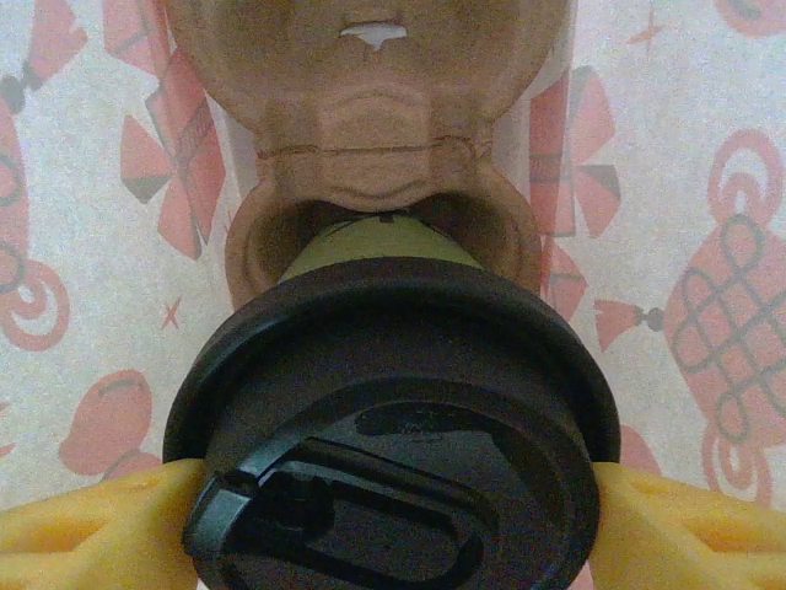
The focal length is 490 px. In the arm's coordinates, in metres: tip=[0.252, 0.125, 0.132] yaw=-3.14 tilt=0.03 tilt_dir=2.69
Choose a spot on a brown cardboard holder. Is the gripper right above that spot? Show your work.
Brown cardboard holder: at (367, 135)
Going straight down, the gripper lands at: (395, 485)
Offset right in the picture ≈ -0.006 m
Offset up in the picture ≈ 0.054 m
Picture right, in the arm's axes = (cos(yaw), sin(yaw)) = (cos(-3.14), sin(-3.14)) = (-1.000, -0.002)
Picture up, in the arm's axes = (-sin(yaw), cos(yaw)) = (0.002, -1.000)
Move = offset right · picture right + offset up · picture up = -0.006 · (-1.000, -0.002) + 0.054 · (0.002, -1.000) = (0.006, -0.054) m
Goal = tip + move = (0.252, 0.125) + (0.006, -0.054) = (0.258, 0.071) m
Length of the move = √(0.006² + (-0.054)²) = 0.054 m
Lined up (within 0.02 m)? 0.054 ≥ 0.02, so no
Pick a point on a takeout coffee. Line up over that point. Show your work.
Takeout coffee: at (393, 369)
Going straight down, the gripper lands at: (395, 485)
Offset right in the picture ≈ 0.000 m
Offset up in the picture ≈ 0.033 m
Picture right, in the arm's axes = (cos(yaw), sin(yaw)) = (cos(-3.14), sin(-3.14)) = (-1.000, -0.002)
Picture up, in the arm's axes = (-sin(yaw), cos(yaw)) = (0.002, -1.000)
Move = offset right · picture right + offset up · picture up = 0.000 · (-1.000, -0.002) + 0.033 · (0.002, -1.000) = (0.000, -0.033) m
Goal = tip + move = (0.252, 0.125) + (0.000, -0.033) = (0.252, 0.092) m
Length of the move = √(0.000² + (-0.033)²) = 0.033 m
Lined up before moving (within 0.02 m)? 0.033 ≥ 0.02, so no
